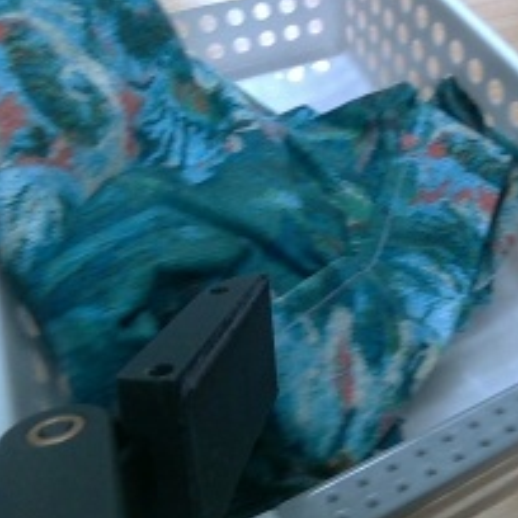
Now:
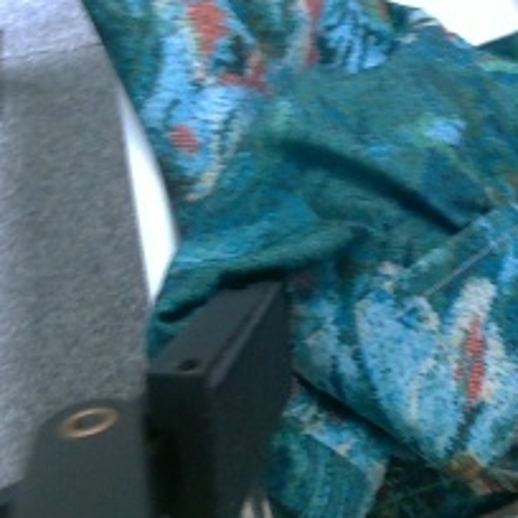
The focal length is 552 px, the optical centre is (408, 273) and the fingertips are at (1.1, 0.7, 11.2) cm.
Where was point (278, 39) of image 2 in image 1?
[87, 130]
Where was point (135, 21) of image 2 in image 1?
out of view
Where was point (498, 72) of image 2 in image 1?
[330, 140]
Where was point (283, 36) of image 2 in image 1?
[93, 129]
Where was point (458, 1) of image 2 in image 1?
[312, 76]
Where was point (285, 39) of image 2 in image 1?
[96, 131]
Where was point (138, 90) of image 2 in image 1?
out of view
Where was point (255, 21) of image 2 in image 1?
[60, 115]
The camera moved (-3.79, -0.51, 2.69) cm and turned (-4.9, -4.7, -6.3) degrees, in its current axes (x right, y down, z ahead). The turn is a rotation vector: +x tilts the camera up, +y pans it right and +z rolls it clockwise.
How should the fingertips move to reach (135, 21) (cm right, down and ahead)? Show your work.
Same point in image 1: out of view, so can't triangulate
Depth by eye ≈ 12.4 cm
Right of the camera = (x − centre x) × depth ÷ focal length = (135 − 408) × 12.4 ÷ 552 = -6.1 cm
Down from the camera = (y − centre y) × depth ÷ focal length = (21 − 273) × 12.4 ÷ 552 = -5.7 cm
Offset = (right, down, depth) − fingertips = (-6.1, -5.7, 12.4) − (1.1, 0.7, 11.2) = (-7.2, -6.4, 1.2) cm
Would closing now pinch that exact spot? no
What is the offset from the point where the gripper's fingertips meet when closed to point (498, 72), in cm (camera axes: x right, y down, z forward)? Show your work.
Same point in image 1: (330, 140)
Lens distortion: small
With the camera's turn undone = (330, 140) rotated by (4.9, 4.7, 6.3) degrees = (392, 85)
Disparity in x = 392 − 498 = -106 px
Pixels from centre = 392 − 408 = -16 px
Depth = (focal length × move right − pixels from centre × move ahead) ÷ disparity = (552 × (-3.79) − (-16) × 2.69) ÷ (-106) = (-2092.08 − (-43.04)) ÷ (-106) = -2049.04 ÷ (-106) = 19.3 cm
Right of the camera = (x − centre x) × depth ÷ focal length = (498 − 408) × 19.3 ÷ 552 = 3.1 cm
Down from the camera = (y − centre y) × depth ÷ focal length = (72 − 273) × 19.3 ÷ 552 = -7.0 cm
Offset = (right, down, depth) − fingertips = (3.1, -7.0, 19.3) − (1.1, 0.7, 11.2) = (2.0, -7.7, 8.1) cm
Would closing now pinch that exact spot? no
